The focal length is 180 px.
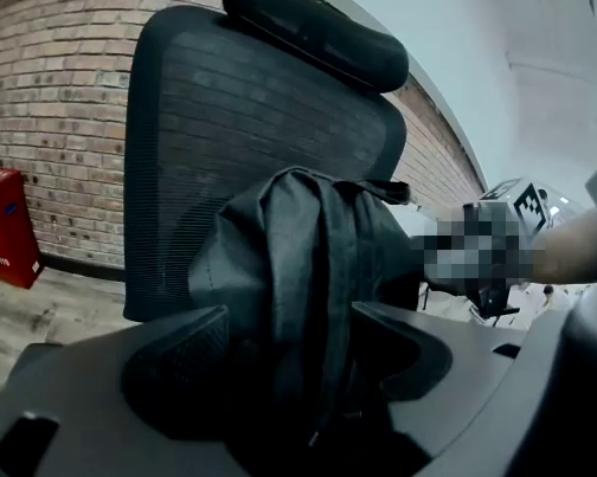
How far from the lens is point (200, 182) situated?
225 millimetres

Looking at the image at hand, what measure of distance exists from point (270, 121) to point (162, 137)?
0.16 meters

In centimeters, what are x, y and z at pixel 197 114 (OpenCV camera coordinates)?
(-13.5, -16.4, 18.4)

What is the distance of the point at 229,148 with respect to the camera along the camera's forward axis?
22.5 centimetres

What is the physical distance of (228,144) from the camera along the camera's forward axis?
0.22 m

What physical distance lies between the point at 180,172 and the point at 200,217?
71 millimetres

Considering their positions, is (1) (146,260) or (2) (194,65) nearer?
(2) (194,65)

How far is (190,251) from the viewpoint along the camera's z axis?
0.24 m

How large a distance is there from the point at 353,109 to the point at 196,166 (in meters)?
0.29

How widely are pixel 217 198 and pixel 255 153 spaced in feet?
0.29

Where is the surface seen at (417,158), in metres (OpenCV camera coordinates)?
(0.781, -0.505, 0.976)

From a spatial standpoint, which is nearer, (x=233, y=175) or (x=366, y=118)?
(x=233, y=175)

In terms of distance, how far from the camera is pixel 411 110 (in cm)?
75.8

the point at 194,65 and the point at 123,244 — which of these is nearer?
the point at 194,65

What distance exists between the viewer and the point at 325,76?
0.24m

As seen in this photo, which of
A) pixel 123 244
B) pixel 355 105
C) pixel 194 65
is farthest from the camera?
pixel 355 105

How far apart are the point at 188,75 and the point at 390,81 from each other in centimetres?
34.6

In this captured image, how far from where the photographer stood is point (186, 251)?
240mm

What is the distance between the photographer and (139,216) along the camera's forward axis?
0.19 m

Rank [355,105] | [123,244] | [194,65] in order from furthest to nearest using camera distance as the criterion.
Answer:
[355,105], [123,244], [194,65]

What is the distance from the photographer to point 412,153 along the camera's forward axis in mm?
935

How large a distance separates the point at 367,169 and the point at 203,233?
338 millimetres

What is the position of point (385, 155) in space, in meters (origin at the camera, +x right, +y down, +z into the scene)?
(0.194, -0.179, 0.348)
